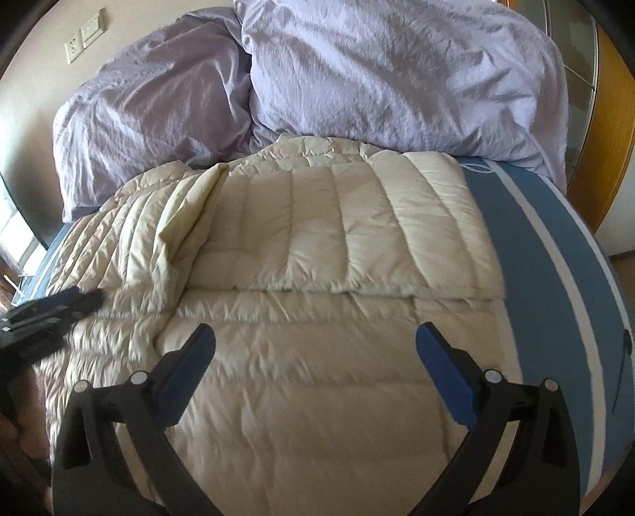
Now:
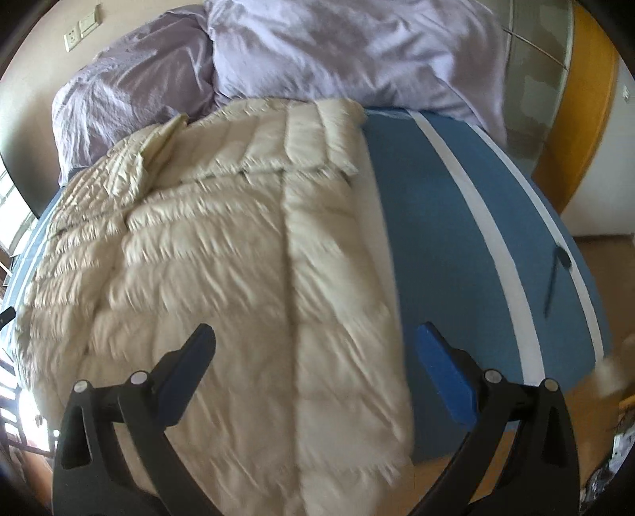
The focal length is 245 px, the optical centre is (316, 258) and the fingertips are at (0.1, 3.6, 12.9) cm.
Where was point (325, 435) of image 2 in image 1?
out of view
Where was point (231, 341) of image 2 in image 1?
out of view
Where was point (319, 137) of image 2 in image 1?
[455, 238]
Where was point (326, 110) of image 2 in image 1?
[436, 178]
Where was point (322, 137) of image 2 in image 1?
[460, 241]
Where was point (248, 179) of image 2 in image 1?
[360, 306]
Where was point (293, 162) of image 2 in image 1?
[432, 286]
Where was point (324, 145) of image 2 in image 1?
[469, 260]
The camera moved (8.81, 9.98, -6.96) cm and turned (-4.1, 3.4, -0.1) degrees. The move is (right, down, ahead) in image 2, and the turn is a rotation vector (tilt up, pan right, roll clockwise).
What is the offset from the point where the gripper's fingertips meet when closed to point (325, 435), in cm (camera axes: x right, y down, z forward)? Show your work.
Same point in image 1: out of view, so can't triangulate
Depth by eye ~ 9.9 cm
Right of the camera ~ 0.5 cm
Down from the camera ~ 8.9 cm
From the fingertips = (right, down, depth) - fingertips = (0.5, 8.9, 9.9) - (0.1, 3.6, 12.9) = (0.4, 5.3, -3.0) cm
Would the fingertips close on that exact spot? no
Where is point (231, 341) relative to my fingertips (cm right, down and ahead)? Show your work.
Same point in image 1: out of view, so can't triangulate
Depth by eye ~ 13.8 cm
Right of the camera ~ -5.3 cm
Down from the camera ~ 5.1 cm
From the fingertips = (right, down, depth) - fingertips = (-5.3, 5.1, 13.8) - (0.1, 3.6, 12.9) = (-5.4, 1.5, 0.9) cm
Would the fingertips close on that exact spot? no
